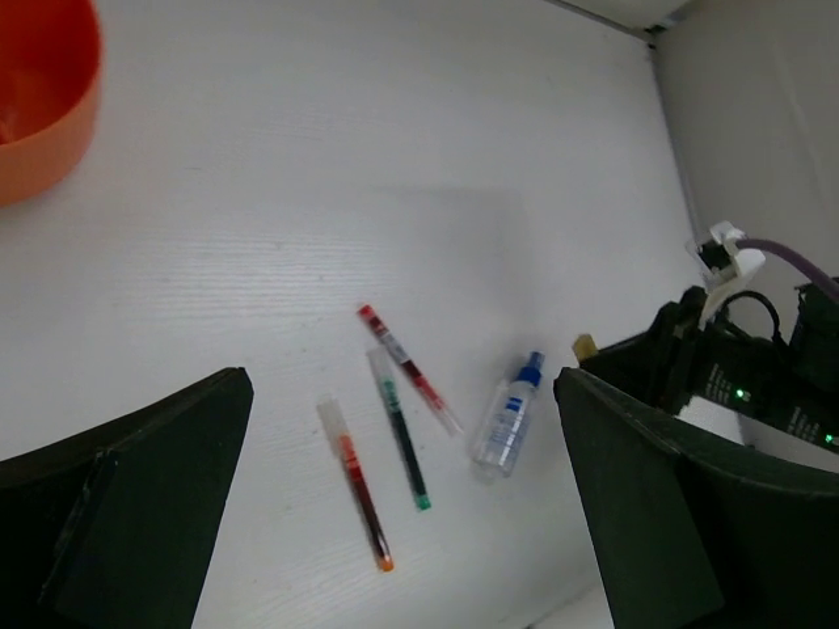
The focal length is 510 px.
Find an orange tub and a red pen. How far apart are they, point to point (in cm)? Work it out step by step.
Orange tub: pixel (50, 39), depth: about 28.9 cm
Red pen: pixel (438, 405), depth: about 45.3 cm
Gap in the image plane: about 32.5 cm
Depth gap = 45.3 - 28.9 = 16.4 cm
Total distance = sqrt(gap in the image plane^2 + depth gap^2) = sqrt(32.5^2 + 16.4^2) = 36.4 cm
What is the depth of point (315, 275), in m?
0.415
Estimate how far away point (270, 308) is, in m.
0.390
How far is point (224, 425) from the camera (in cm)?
13.1
